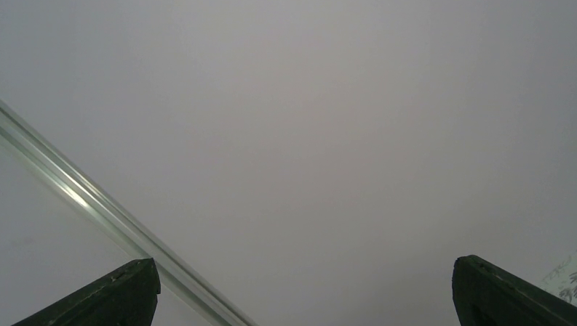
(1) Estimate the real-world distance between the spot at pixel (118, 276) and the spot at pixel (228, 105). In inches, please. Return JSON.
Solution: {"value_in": 15.1}
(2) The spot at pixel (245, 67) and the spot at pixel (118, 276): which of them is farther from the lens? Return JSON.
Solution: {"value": "spot at pixel (245, 67)"}
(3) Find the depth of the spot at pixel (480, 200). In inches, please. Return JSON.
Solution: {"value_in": 18.7}
